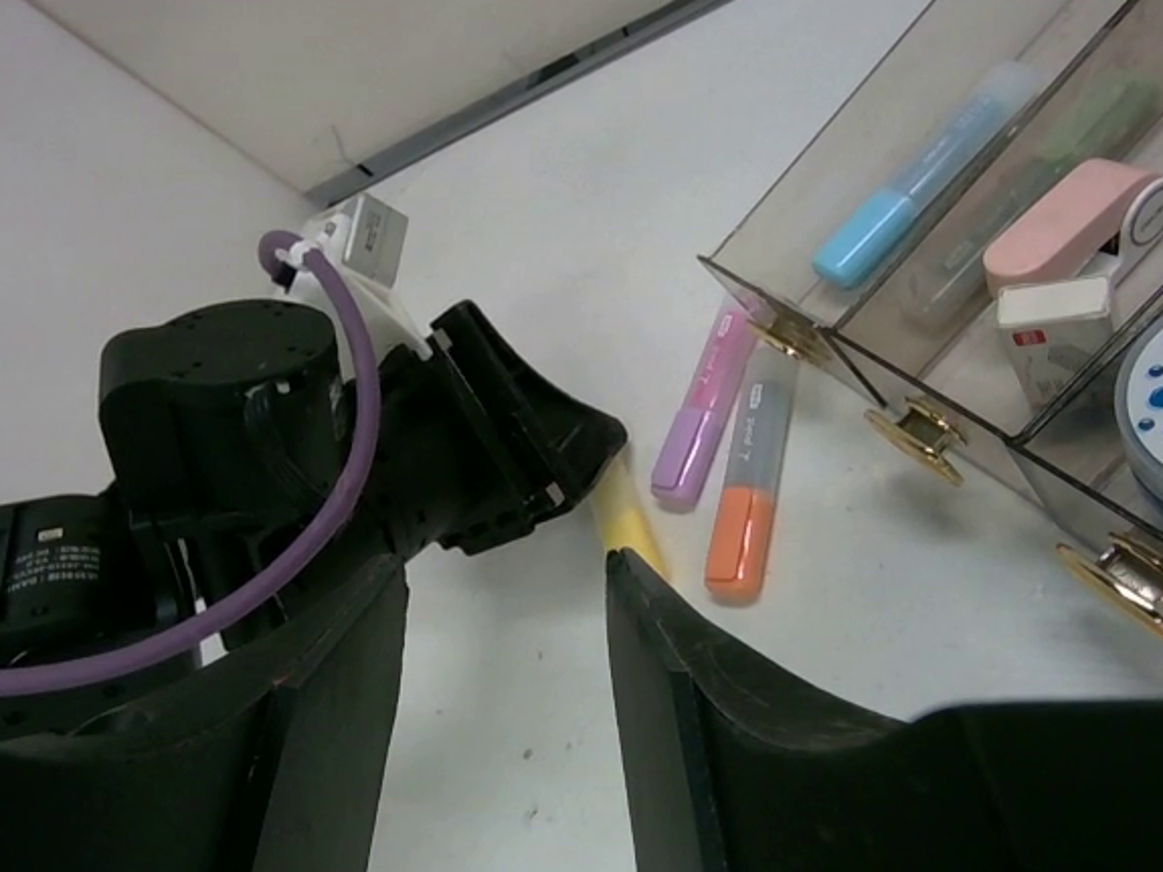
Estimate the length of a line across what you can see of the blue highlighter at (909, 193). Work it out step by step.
Real size ~ 12.6 cm
Opposite edges: (828, 278), (1032, 67)
Size in the image = sqrt((1032 - 828)**2 + (278 - 67)**2) = 293 px
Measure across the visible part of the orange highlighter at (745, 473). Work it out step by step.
Real size ~ 2.3 cm
Opposite edges: (726, 470), (780, 479)
Size in the image = sqrt((780 - 726)**2 + (479 - 470)**2) = 55 px
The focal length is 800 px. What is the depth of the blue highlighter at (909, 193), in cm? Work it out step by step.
Depth = focal length * real size / size in the image = 800 * 12.6 / 293 = 34.4 cm
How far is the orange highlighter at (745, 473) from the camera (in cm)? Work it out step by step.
Depth = focal length * real size / size in the image = 800 * 2.3 / 55 = 33.5 cm
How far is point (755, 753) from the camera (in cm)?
5.6
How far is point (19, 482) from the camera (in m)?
0.707
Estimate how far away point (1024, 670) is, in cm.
25.2
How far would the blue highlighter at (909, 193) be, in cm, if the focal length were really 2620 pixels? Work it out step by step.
Depth = focal length * real size / size in the image = 2620 * 12.6 / 293 = 112.7 cm
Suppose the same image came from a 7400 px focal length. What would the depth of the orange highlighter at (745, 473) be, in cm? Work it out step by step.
Depth = focal length * real size / size in the image = 7400 * 2.3 / 55 = 309.5 cm
